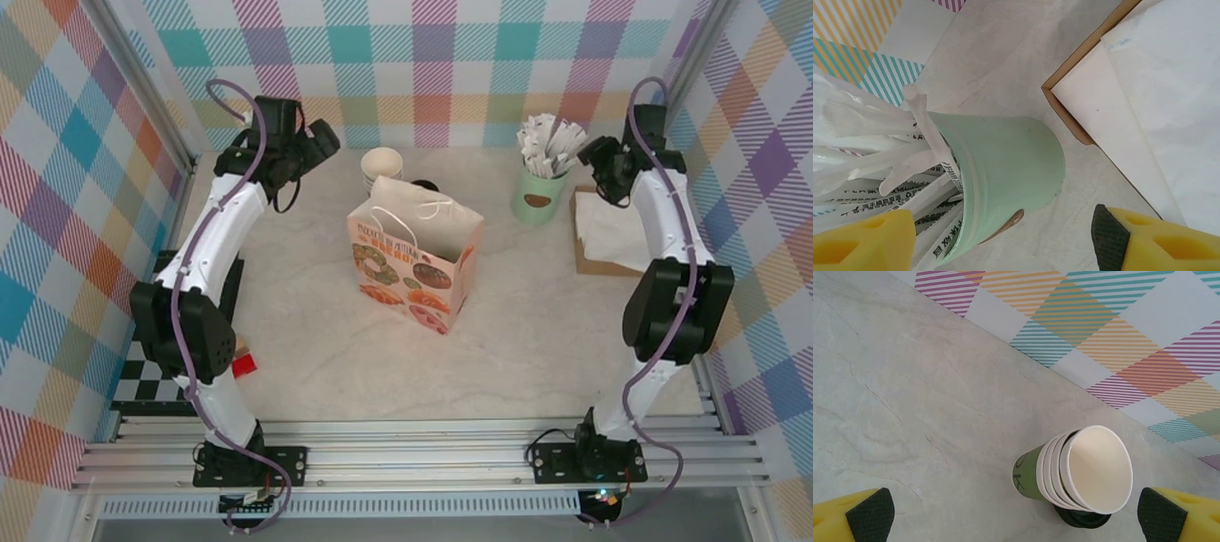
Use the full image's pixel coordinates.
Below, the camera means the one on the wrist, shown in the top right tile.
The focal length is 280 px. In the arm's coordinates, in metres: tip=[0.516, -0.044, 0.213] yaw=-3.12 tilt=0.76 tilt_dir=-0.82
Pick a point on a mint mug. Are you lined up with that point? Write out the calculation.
Mint mug: pixel (1003, 174)
Going straight down, the gripper lands at: (1117, 169)
Offset right in the image ≈ -0.055 m
Offset up in the image ≈ 0.005 m
Image right, in the arm's axes = (cos(yaw), sin(yaw)) = (cos(-3.12), sin(-3.12)) = (-1.000, -0.022)
Image up, in the arm's axes = (-sin(yaw), cos(yaw)) = (0.022, -1.000)
Move = offset right · image right + offset up · image up = -0.055 · (-1.000, -0.022) + 0.005 · (0.022, -1.000) = (0.055, -0.004) m
Goal = tip + move = (0.516, -0.044) + (0.055, -0.004) = (0.571, -0.048) m
Distance to move = √(0.055² + (-0.004)²) = 0.055 m
Lined up (within 0.02 m)? 0.055 ≥ 0.02, so no
